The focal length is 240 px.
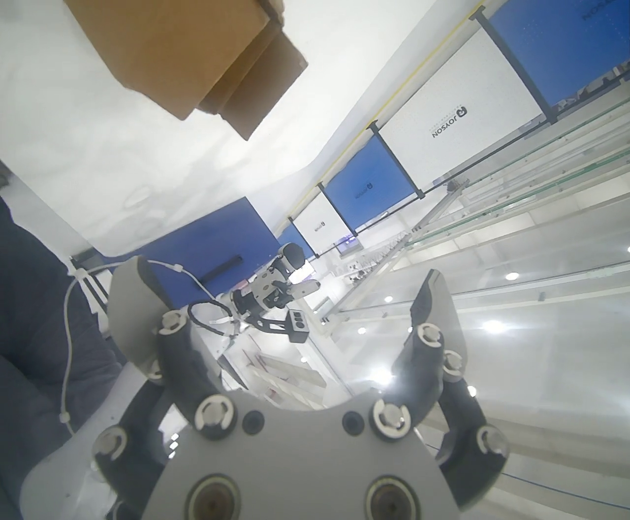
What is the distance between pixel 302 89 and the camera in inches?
14.72

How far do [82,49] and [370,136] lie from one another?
11.915ft

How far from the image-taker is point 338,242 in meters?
4.91

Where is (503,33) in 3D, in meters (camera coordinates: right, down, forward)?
(1.784, -2.047, 1.868)

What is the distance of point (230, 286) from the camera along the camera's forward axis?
648 mm

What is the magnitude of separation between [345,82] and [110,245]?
53.7cm

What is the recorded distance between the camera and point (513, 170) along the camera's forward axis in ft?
14.80

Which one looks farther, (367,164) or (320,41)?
(367,164)

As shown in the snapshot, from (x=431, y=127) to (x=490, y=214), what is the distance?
11.621ft

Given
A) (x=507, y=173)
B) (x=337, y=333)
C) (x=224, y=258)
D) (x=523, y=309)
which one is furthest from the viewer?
(x=337, y=333)

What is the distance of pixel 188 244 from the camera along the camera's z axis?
0.60 metres

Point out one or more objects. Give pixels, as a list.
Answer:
- carton [197, 54]

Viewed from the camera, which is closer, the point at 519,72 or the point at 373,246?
the point at 519,72

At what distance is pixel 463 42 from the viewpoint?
209.6cm

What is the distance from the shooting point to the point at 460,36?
82.95 inches

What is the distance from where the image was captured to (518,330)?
4056mm

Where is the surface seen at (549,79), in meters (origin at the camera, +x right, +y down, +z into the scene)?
(2.110, -1.568, 1.786)

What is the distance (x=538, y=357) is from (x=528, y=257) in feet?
6.05
